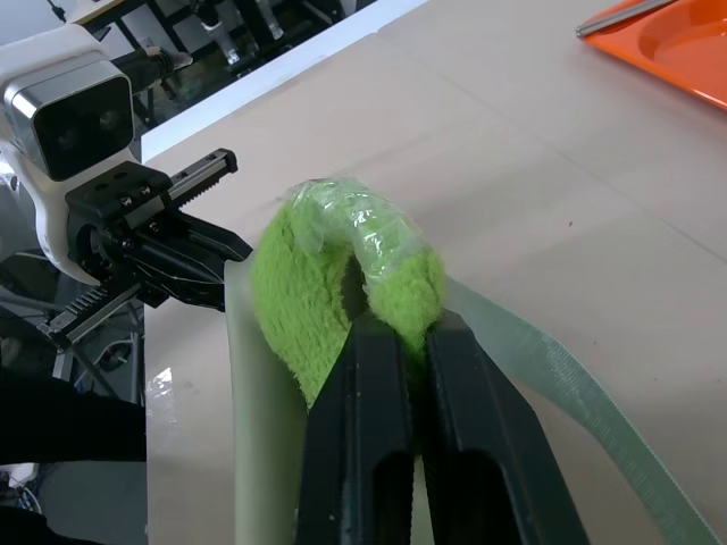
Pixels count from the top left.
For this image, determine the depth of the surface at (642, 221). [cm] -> Roughly 27.8 centimeters
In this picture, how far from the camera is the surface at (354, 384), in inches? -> Roughly 2.6 inches
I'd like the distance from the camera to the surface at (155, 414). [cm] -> Roughly 34.9 centimeters
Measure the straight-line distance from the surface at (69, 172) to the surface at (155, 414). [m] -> Roughly 0.228 meters
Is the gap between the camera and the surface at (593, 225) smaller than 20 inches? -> Yes
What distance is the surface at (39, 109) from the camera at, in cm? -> Roughly 15.9 centimeters
